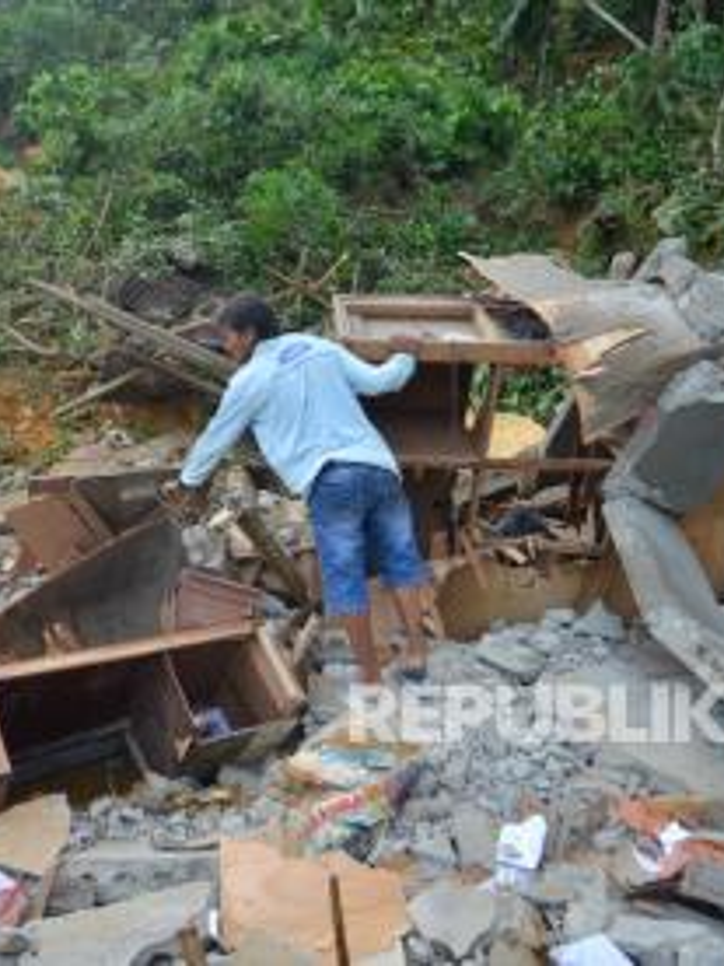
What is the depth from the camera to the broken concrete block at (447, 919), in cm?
301.4
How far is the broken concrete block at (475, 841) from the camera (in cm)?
336.9
